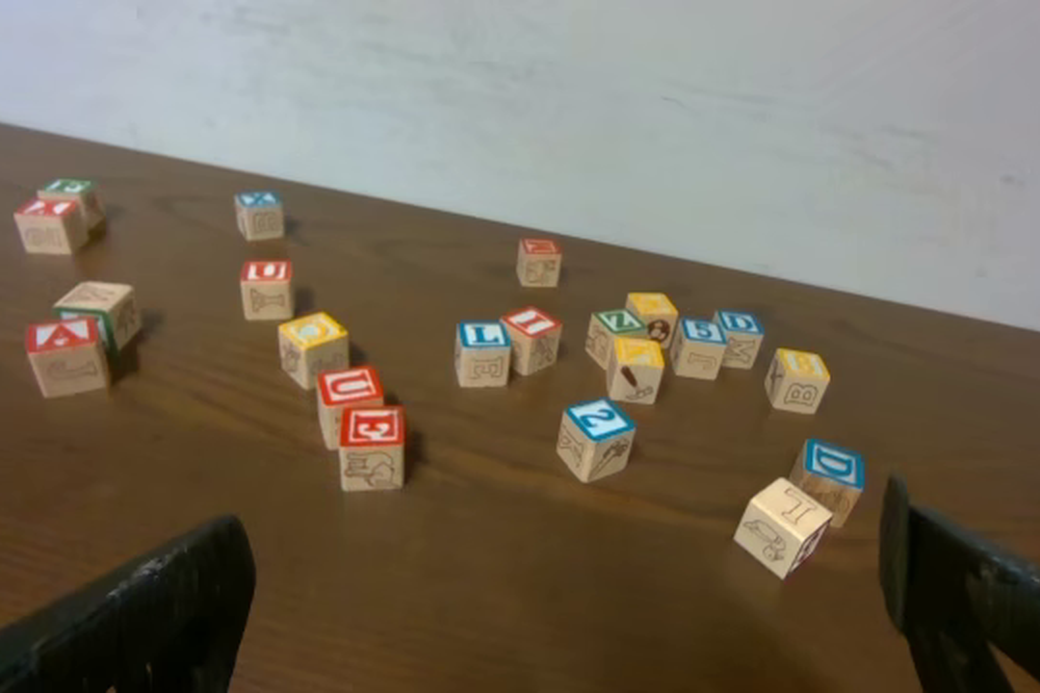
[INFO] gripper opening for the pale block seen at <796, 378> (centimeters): 3.8
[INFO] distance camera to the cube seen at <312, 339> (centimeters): 36.0
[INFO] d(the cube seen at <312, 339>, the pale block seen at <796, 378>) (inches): 12.0
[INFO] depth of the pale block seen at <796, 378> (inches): 16.2
